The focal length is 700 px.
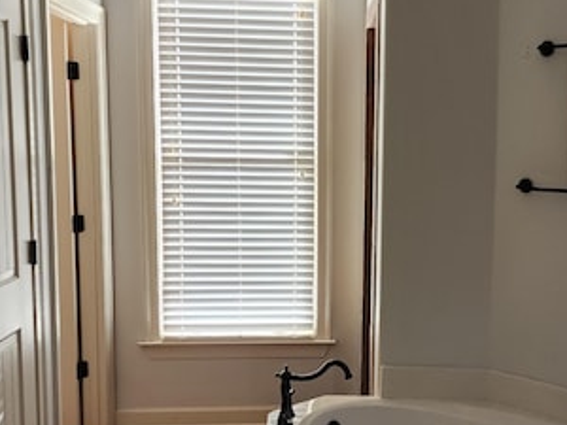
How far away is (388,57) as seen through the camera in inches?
103

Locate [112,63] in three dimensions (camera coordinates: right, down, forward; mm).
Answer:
(-858, -760, 3715)

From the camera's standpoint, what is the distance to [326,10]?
3.60 meters

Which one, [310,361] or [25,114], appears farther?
[310,361]

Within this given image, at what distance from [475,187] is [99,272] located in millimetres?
1978

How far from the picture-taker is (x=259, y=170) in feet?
12.2

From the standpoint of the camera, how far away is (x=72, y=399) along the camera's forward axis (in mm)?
3779

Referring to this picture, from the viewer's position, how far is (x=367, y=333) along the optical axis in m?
3.35

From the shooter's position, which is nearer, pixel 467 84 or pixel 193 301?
pixel 467 84

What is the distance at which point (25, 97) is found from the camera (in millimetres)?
2669

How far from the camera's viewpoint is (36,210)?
2772mm

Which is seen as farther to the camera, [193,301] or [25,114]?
[193,301]

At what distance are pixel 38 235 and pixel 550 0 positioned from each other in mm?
2100

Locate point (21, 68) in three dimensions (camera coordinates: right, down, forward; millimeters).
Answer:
(-927, -514, 2649)

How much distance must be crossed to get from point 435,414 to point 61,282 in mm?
2042

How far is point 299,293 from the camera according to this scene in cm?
376

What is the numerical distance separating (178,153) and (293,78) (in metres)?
0.72

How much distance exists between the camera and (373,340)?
121 inches

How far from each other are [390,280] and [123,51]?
1.93 meters

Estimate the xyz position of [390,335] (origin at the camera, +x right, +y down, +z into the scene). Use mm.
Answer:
(422, 482, 2698)

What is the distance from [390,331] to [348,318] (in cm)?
107
